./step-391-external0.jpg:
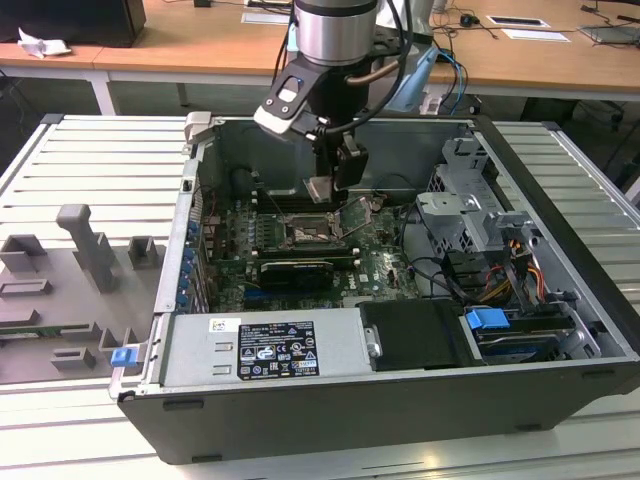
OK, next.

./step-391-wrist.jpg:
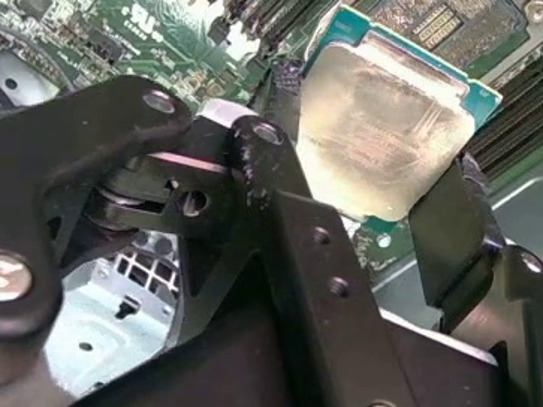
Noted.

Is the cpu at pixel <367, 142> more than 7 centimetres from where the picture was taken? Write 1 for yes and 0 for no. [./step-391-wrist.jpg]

1

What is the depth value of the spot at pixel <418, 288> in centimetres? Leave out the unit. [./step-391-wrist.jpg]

30.9

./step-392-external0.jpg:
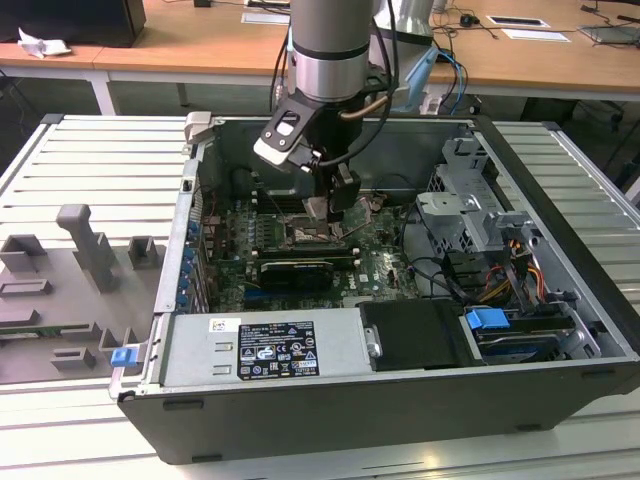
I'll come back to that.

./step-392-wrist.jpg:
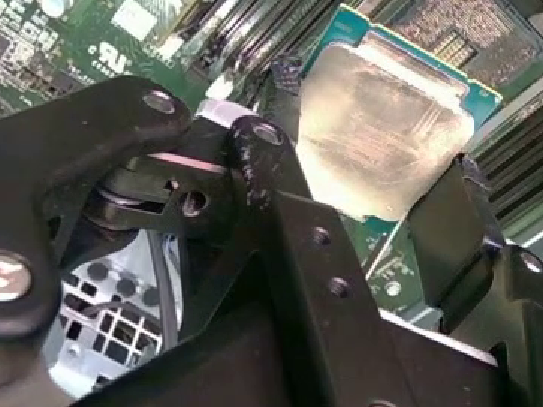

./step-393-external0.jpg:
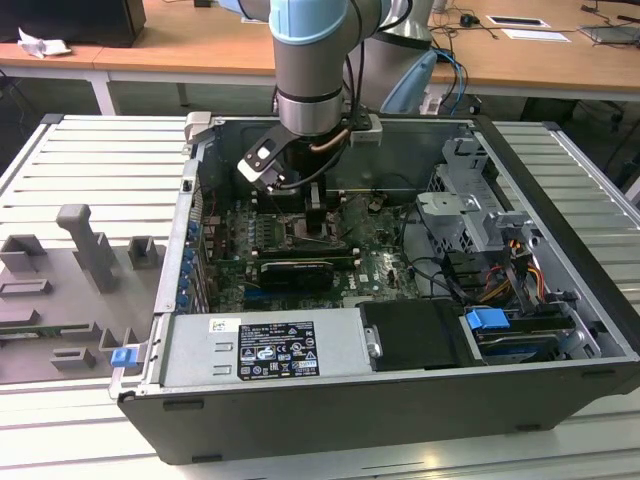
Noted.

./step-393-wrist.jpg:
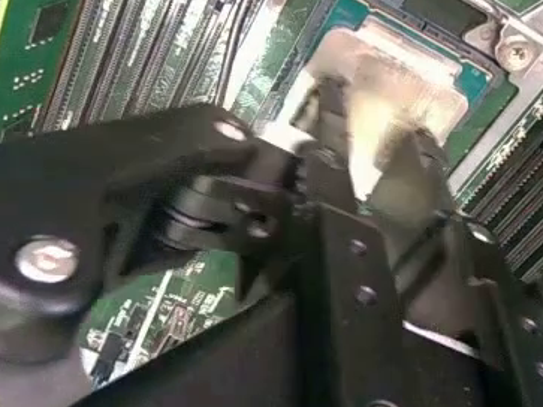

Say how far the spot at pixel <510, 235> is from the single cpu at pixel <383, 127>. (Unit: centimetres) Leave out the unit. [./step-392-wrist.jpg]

15.1

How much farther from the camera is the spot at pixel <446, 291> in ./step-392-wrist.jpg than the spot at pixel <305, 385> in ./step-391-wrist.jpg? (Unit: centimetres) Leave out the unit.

5.9

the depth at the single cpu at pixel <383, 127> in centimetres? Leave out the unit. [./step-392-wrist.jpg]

14.1

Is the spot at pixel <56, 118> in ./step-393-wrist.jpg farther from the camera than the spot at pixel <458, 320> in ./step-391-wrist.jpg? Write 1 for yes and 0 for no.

1

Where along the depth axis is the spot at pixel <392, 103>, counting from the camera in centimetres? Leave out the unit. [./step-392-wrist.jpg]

13.7

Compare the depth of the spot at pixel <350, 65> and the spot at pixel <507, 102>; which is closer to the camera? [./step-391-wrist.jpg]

spot at pixel <350, 65>

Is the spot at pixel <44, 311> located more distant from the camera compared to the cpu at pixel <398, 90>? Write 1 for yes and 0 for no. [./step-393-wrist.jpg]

0

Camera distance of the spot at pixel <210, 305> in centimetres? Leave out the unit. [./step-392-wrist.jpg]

9.9

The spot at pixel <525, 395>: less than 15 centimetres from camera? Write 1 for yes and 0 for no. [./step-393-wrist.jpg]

1

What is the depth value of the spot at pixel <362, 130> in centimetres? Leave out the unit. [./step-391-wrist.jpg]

14.2

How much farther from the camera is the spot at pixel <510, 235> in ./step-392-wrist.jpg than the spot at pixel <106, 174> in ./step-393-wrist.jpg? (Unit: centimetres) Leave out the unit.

17.7

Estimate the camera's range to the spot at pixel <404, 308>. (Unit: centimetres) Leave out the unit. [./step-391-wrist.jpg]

30.7

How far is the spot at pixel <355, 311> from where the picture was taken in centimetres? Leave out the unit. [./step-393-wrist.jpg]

7.7

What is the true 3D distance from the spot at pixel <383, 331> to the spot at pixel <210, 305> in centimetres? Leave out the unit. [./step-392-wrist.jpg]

3.4

